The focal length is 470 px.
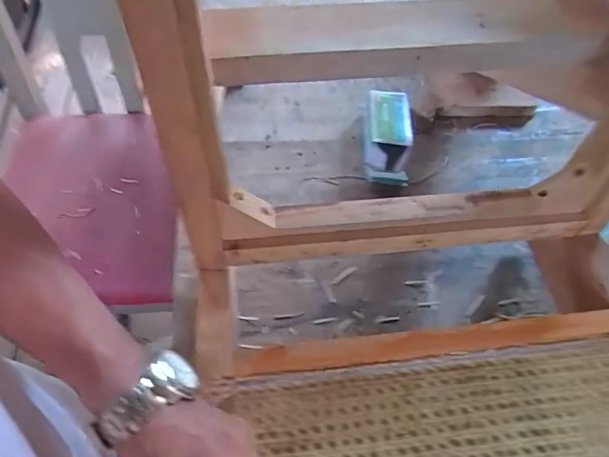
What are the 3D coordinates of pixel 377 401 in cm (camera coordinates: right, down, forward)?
(7.3, 17.4, 46.7)

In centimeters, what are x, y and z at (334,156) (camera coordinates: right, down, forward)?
(5.2, -12.3, 80.1)

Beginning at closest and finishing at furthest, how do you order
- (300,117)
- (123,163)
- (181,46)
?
1. (181,46)
2. (300,117)
3. (123,163)

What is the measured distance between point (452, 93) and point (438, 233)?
0.46 m

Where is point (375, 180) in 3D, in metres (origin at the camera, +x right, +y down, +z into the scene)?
(0.116, -0.079, 0.764)

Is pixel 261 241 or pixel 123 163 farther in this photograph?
pixel 123 163

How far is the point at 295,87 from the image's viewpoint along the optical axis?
854 millimetres

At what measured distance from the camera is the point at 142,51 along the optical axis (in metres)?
0.31

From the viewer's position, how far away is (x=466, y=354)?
0.49 m

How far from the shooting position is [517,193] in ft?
1.83

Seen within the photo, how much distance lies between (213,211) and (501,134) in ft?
2.04

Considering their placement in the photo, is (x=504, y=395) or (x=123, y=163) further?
(x=123, y=163)

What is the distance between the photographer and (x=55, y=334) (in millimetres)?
312

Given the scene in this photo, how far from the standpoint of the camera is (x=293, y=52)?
16.98 inches

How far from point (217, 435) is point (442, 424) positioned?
24.4 cm

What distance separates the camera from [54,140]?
1074 millimetres

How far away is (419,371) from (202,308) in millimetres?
237

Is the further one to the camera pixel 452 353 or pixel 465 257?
pixel 465 257

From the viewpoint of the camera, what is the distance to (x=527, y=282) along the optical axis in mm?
686

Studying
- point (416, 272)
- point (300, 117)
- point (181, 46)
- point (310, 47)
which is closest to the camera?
point (181, 46)

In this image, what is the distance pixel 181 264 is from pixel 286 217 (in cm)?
22.1

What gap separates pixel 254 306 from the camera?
64.8 centimetres

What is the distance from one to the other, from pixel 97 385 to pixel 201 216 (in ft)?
0.61
